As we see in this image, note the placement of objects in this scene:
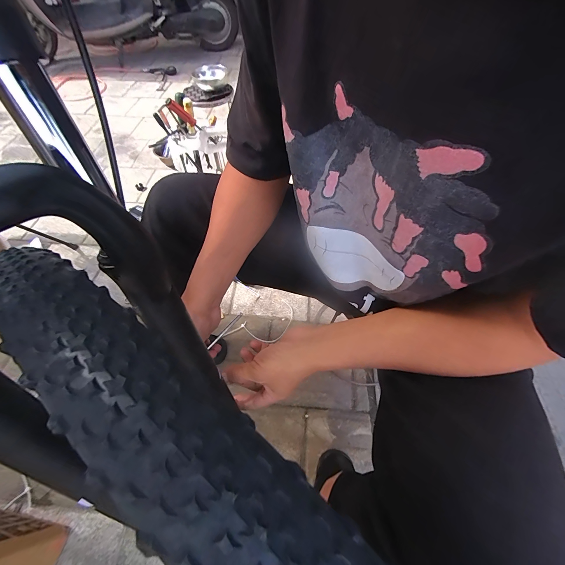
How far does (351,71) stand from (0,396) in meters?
0.323

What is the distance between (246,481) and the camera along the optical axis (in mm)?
94

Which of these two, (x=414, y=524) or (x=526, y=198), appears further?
(x=414, y=524)

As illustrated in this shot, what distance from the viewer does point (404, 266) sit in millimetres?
266

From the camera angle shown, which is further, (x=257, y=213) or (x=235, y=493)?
(x=257, y=213)

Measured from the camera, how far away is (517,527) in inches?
8.91

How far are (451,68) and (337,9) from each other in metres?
0.097

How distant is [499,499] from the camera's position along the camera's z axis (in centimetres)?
24.0

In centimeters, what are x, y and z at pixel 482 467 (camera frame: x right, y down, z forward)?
(18.8, 17.4, 25.7)

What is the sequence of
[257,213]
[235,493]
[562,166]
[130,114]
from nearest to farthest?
[235,493]
[562,166]
[257,213]
[130,114]

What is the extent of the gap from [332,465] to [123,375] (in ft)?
2.030

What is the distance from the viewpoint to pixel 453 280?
23.3 centimetres

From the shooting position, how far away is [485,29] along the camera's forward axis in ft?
0.435

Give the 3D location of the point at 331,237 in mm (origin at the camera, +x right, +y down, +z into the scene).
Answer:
(57, -52, 316)

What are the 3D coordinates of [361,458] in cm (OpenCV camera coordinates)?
(19.0, 42.3, 65.3)

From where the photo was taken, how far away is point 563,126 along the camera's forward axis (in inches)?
5.16

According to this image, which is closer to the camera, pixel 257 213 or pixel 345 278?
pixel 345 278

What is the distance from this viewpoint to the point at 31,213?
0.446ft

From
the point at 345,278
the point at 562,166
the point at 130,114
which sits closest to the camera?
the point at 562,166

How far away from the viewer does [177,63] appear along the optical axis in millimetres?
1921

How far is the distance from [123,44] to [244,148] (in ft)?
8.422

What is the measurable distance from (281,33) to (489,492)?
0.435 meters

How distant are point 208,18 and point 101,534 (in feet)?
8.673
